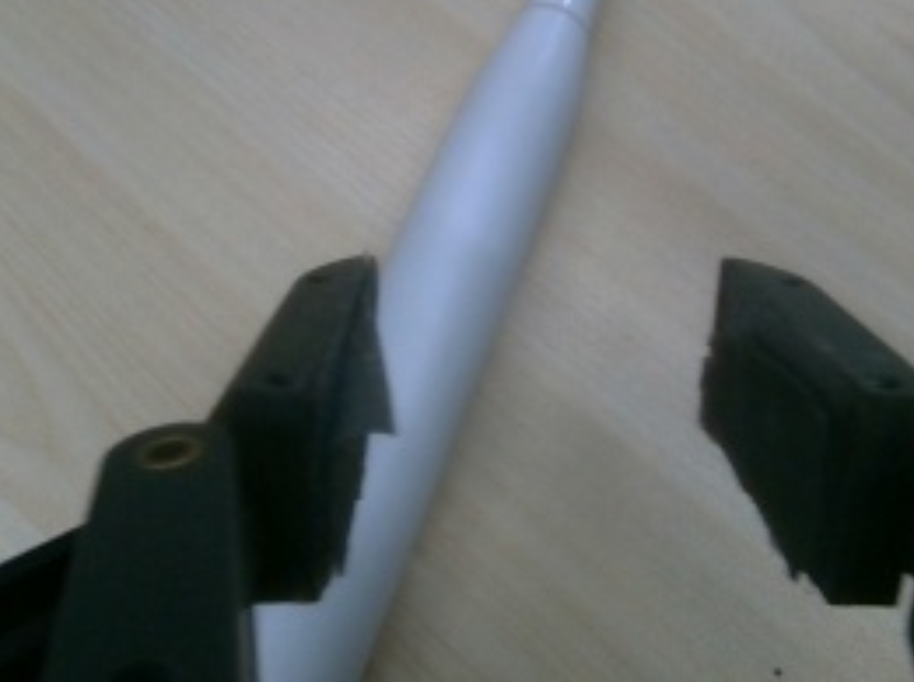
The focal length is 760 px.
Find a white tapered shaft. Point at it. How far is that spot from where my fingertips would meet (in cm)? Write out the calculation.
Where the fingertips would meet: pixel (535, 306), depth ≈ 11.2 cm
White tapered shaft: pixel (464, 243), depth ≈ 15.1 cm
Forward = object depth - fingertip depth = 15.1 - 11.2 = 3.9 cm
Right of the fingertips ≈ -1.1 cm
Down from the fingertips ≈ -1.0 cm
Straight-line distance = √(forward² + right² + down²) = √(3.9² + (-1.1)² + (-1.0)²) = 4.2 cm
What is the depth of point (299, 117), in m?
0.181
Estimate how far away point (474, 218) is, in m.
0.153
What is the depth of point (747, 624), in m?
0.144
